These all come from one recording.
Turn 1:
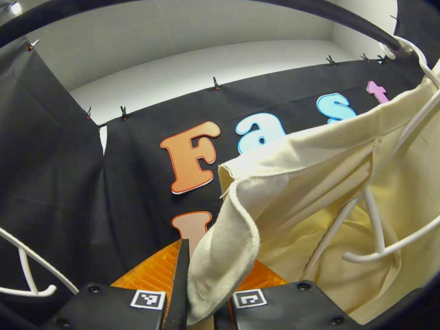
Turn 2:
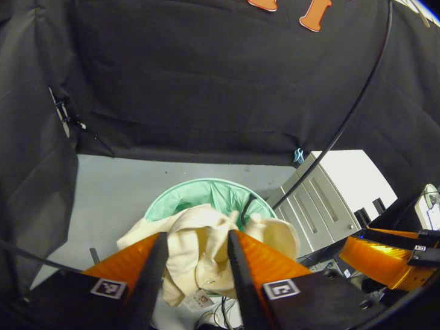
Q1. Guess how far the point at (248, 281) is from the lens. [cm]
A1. 8.3 centimeters

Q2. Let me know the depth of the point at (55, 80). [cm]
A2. 52.0 centimeters

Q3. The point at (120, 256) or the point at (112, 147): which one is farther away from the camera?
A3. The point at (112, 147)

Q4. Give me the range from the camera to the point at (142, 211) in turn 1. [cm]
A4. 78.0 centimeters

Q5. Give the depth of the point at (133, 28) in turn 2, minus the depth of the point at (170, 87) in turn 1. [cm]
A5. -92.5 centimeters

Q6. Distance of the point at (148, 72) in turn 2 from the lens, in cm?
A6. 67.3 centimeters

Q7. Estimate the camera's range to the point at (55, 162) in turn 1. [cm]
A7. 54.2 centimeters

